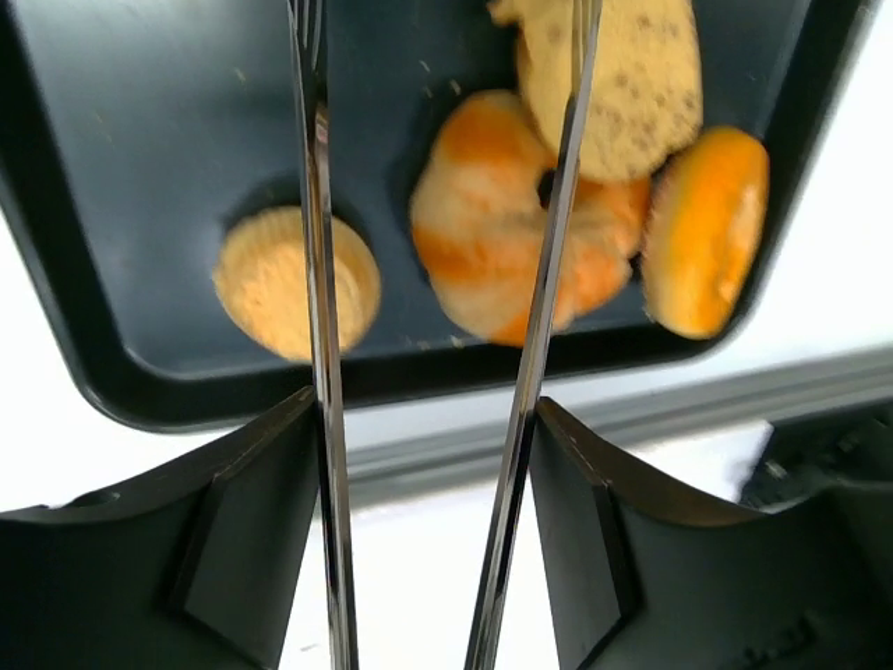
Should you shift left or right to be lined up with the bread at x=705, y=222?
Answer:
For the bread at x=705, y=222, it's right.
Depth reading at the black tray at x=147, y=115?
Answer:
Maybe 199 mm.
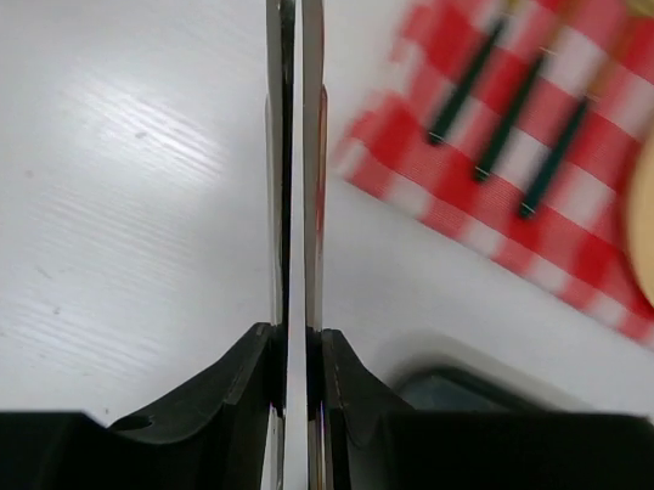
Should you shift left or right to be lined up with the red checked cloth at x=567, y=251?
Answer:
For the red checked cloth, it's right.
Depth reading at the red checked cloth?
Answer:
Maybe 314 mm.
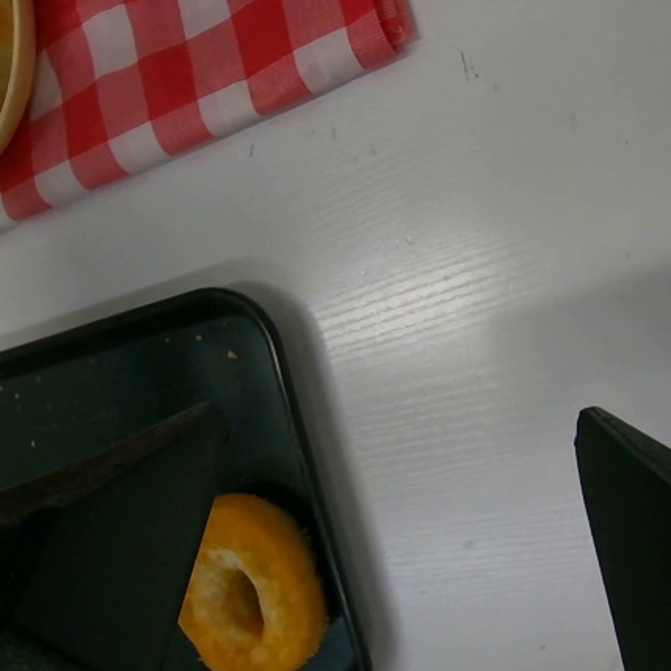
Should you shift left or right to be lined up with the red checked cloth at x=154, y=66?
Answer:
For the red checked cloth, it's left.
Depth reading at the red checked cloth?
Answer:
Maybe 310 mm.
